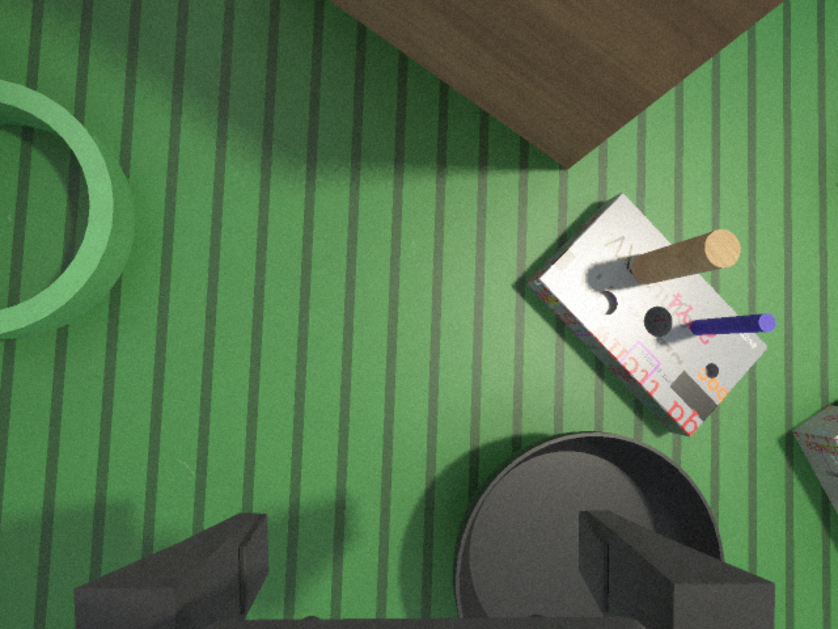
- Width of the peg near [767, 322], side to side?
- 0.7 centimetres.
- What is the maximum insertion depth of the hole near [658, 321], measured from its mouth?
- 1.4 centimetres.
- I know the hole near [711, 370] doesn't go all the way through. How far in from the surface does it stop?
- 0.5 centimetres.
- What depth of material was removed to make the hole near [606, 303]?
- 0.5 centimetres.
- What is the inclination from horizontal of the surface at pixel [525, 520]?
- 0°.
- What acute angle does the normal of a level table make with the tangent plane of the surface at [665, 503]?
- 32°.
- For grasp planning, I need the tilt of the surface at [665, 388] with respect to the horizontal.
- 0°.
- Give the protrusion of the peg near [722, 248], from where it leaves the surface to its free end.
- 5.0 centimetres.
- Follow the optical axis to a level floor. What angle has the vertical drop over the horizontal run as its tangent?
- 81°.
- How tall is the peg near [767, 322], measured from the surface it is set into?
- 4.1 centimetres.
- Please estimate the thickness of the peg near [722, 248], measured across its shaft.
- 1.3 centimetres.
